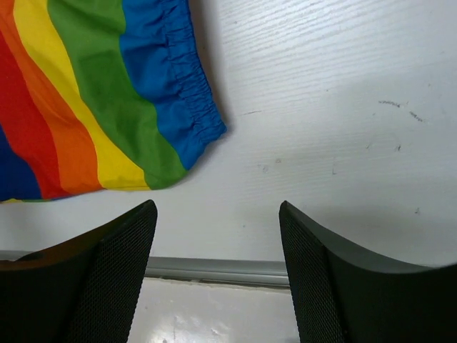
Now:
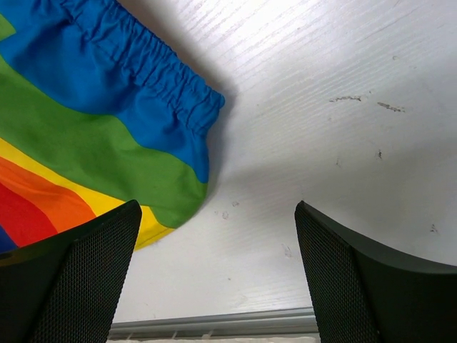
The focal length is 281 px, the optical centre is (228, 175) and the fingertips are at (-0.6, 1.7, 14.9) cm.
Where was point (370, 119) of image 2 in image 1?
[401, 122]
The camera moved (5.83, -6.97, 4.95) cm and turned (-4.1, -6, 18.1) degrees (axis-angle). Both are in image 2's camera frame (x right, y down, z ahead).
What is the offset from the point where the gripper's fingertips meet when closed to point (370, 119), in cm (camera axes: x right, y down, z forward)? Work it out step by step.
In image 1: (401, 122)
Lens distortion: small
Without the rotation = (401, 122) rotated by (4.1, 6, -18.1) degrees = (417, 35)
Parallax in y = 35 − 119 = -84 px
Pixels from centre = 35 − 175 = -140 px
Depth = (focal length × move down − pixels from centre × move ahead) ÷ parallax = (281 × (-6.97) − (-140) × 4.95) ÷ (-84) = (-1958.57 − (-693)) ÷ (-84) = -1265.57 ÷ (-84) = 15.1 cm
Right of the camera = (x − centre x) × depth ÷ focal length = (370 − 228) × 15.1 ÷ 281 = 7.6 cm
Down from the camera = (y − centre y) × depth ÷ focal length = (119 − 175) × 15.1 ÷ 281 = -3.0 cm
Offset = (right, down, depth) − fingertips = (7.6, -3.0, 15.1) − (-0.6, 1.7, 14.9) = (8.2, -4.7, 0.2) cm
Is that point where the fingertips would close? no
